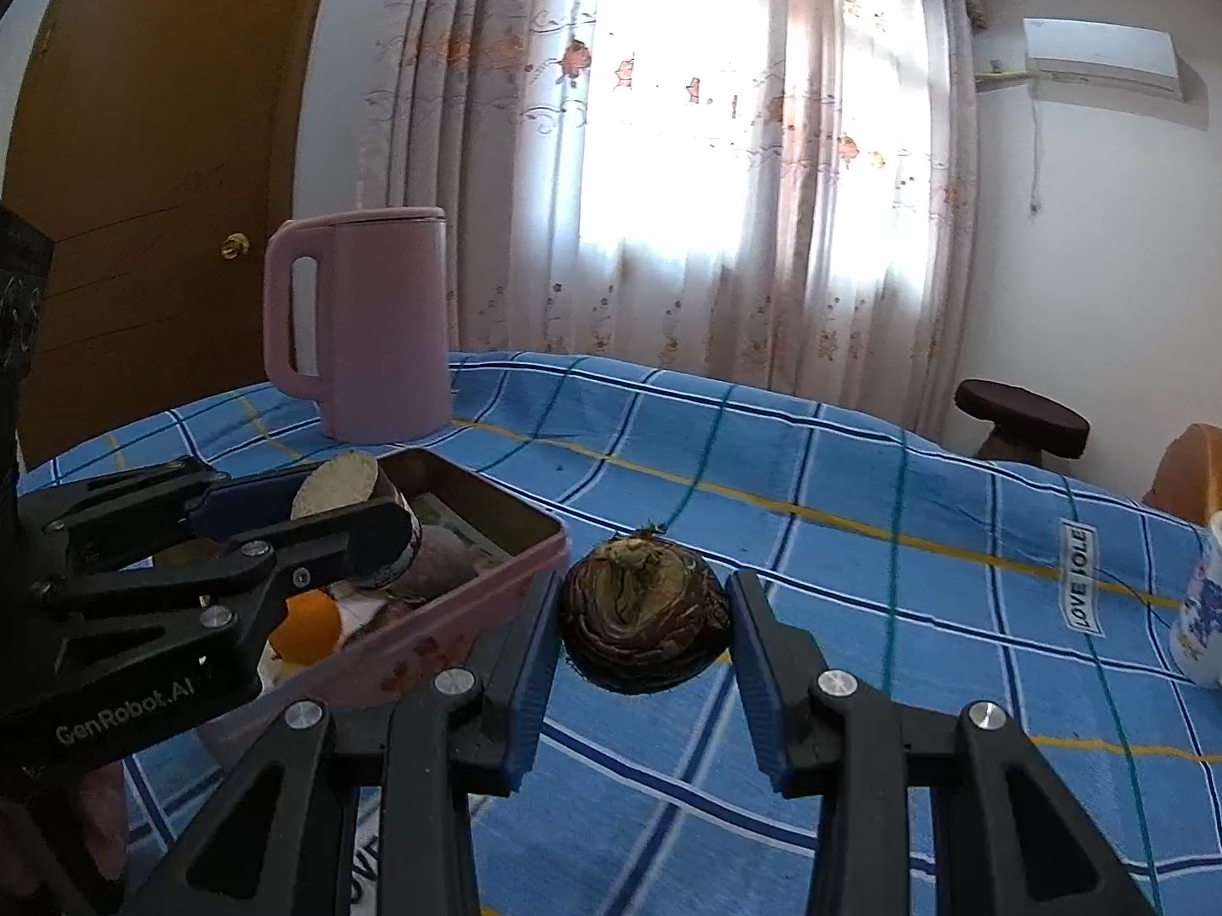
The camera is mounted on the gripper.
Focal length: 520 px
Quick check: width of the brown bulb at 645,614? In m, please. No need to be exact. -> around 0.04 m
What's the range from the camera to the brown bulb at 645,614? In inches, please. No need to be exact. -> around 4 in
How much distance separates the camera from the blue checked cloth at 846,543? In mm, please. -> around 328 mm
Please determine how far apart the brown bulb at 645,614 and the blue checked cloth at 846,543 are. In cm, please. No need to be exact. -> around 27 cm
